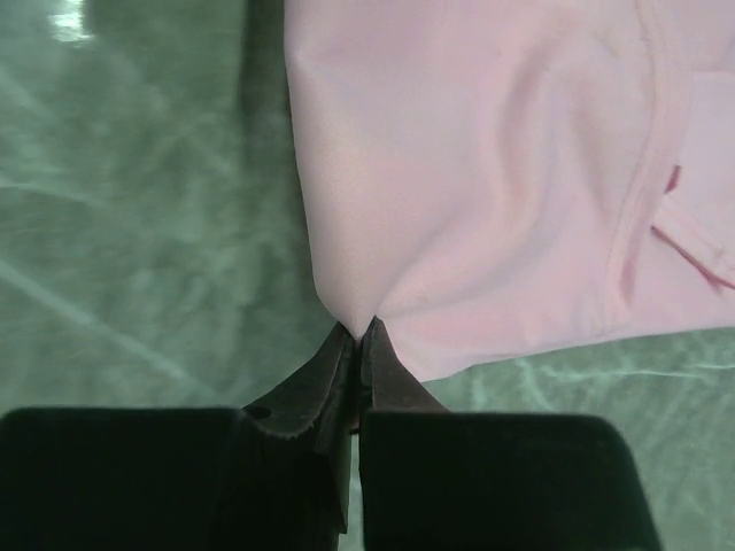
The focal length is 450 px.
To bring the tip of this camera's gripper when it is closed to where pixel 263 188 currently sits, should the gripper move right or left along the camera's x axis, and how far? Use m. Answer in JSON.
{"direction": "left", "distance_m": 0.040}

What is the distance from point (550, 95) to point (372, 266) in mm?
123

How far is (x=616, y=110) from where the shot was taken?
8.86 inches

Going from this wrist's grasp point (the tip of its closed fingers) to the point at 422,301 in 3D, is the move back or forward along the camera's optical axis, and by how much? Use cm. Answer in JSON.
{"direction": "forward", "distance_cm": 4.5}

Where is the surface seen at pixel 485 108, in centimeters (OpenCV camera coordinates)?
(4.7, -7.2, 19.6)

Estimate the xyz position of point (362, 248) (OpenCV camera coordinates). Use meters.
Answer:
(-0.005, -0.009, 0.166)

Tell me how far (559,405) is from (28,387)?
26.9 cm

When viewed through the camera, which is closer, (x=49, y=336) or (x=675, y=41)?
(x=49, y=336)

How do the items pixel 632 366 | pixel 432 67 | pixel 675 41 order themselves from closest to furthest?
pixel 432 67 < pixel 675 41 < pixel 632 366

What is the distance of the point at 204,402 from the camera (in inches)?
7.64

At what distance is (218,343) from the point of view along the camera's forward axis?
0.625 feet

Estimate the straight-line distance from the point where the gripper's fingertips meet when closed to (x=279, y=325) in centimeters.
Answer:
6.2

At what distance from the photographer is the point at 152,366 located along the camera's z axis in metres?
0.183

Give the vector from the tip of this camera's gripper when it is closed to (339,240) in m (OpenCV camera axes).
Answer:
(-0.008, -0.030, 0.011)

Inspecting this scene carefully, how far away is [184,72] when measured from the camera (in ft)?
0.535

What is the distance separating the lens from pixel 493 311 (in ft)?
0.717

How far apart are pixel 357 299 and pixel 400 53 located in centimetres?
9.7

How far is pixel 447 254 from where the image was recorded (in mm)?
196

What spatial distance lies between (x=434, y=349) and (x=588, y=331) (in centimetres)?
10.4

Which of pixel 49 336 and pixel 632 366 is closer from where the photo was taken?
pixel 49 336

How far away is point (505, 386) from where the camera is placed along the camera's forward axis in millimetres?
256

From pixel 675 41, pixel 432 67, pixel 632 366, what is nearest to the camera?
pixel 432 67

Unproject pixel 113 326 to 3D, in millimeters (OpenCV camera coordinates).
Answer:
(-102, 21, 174)

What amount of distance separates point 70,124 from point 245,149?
0.059 metres

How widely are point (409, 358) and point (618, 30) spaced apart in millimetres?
187

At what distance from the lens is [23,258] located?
0.519 feet

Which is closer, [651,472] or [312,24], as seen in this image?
[312,24]
